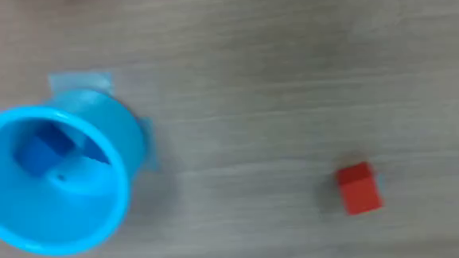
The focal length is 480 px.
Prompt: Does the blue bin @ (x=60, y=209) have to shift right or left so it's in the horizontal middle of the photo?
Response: right

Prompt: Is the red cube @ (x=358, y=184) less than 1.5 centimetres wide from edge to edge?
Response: no

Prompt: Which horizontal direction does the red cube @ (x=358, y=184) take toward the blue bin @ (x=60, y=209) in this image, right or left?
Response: left

